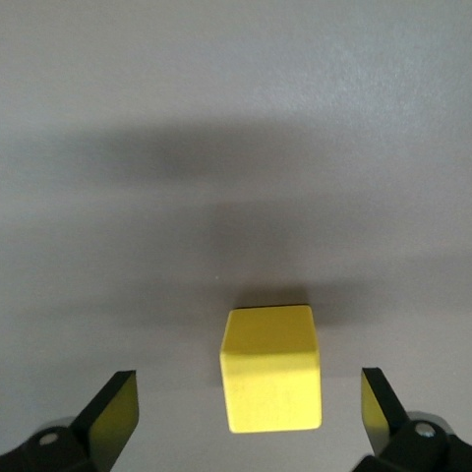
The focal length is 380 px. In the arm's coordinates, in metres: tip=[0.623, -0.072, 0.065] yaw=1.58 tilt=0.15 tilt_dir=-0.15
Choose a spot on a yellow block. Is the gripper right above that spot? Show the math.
Yellow block: at (268, 353)
Spot straight below the gripper: (254, 335)
Error right in the picture ≈ 0.008 m
Error up in the picture ≈ -0.004 m
Picture right, in the arm's axes = (cos(yaw), sin(yaw)) = (cos(1.58), sin(1.58)) = (-0.009, 1.000)
Picture up, in the arm's axes = (-sin(yaw), cos(yaw)) = (-1.000, -0.009)
Move = error right · picture right + error up · picture up = 0.008 · (-0.009, 1.000) + (-0.004) · (-1.000, -0.009) = (0.004, 0.008) m
Goal = tip + move = (0.623, -0.072) + (0.004, 0.008) = (0.627, -0.064) m
Length of the move = √(0.004² + 0.008²) = 0.009 m
Lined up (within 0.02 m)? 0.009 < 0.02, so yes
